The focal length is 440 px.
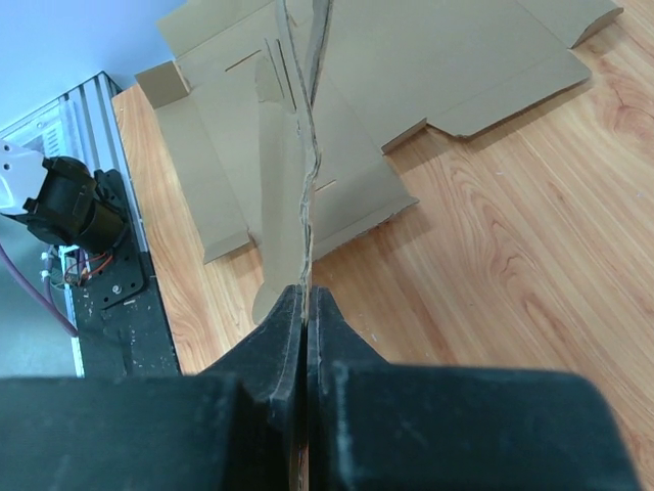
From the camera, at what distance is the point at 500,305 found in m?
0.428

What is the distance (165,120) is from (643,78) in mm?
587

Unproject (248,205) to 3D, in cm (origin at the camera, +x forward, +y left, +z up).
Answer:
(53.7, 9.7, 5.0)

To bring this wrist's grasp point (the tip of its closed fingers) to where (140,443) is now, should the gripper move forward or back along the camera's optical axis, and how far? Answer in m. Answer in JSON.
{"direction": "back", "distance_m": 0.119}

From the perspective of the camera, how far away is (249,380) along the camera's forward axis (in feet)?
0.240

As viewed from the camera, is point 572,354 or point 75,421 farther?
point 572,354

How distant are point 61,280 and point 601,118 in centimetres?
67.3

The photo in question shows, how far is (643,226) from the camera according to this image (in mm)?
421

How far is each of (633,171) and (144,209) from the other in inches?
22.25

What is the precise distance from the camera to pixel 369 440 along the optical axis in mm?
31

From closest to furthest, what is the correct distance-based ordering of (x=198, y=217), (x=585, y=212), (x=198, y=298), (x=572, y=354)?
(x=572, y=354)
(x=585, y=212)
(x=198, y=298)
(x=198, y=217)

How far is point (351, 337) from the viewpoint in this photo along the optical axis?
9.7 cm

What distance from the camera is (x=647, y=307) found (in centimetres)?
39.7

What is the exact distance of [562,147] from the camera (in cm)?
46.7

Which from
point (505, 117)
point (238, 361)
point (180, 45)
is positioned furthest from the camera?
point (180, 45)

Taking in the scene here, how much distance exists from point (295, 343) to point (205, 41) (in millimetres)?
668

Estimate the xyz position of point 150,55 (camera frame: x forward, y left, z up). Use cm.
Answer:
(71.6, 29.6, 31.8)

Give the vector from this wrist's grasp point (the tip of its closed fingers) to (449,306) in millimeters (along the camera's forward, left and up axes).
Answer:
(290, -133, -43)

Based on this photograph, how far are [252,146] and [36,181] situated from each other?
25.2 centimetres

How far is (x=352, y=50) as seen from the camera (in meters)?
0.580

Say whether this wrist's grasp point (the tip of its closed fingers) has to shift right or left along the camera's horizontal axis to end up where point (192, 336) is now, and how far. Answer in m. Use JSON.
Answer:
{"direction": "left", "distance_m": 0.142}

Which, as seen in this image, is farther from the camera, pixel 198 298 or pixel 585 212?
pixel 198 298

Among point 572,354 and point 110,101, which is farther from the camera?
point 110,101

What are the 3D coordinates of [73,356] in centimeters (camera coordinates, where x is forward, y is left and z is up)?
(52.0, 31.2, -13.6)

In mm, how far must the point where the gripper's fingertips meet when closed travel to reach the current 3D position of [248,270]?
368

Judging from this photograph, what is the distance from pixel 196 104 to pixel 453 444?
65.6 centimetres

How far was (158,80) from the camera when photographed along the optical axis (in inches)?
23.47
